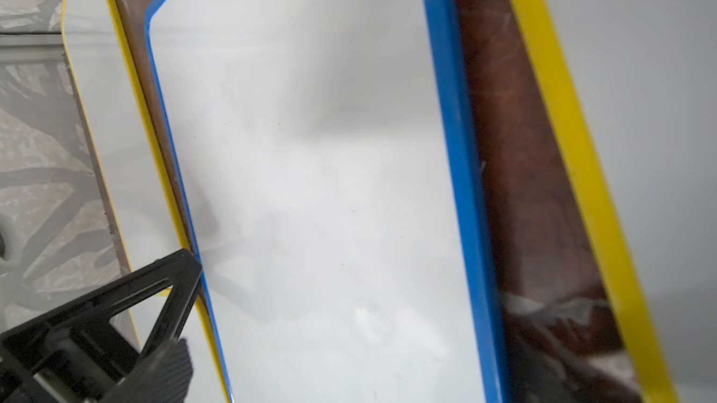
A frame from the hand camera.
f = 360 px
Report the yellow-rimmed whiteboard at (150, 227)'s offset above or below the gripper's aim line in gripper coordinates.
down 11.5 cm

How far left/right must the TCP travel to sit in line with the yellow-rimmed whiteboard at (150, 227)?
left 17.6 cm

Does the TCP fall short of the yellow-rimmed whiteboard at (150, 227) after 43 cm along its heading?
no

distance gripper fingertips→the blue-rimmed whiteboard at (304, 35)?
9.5 cm

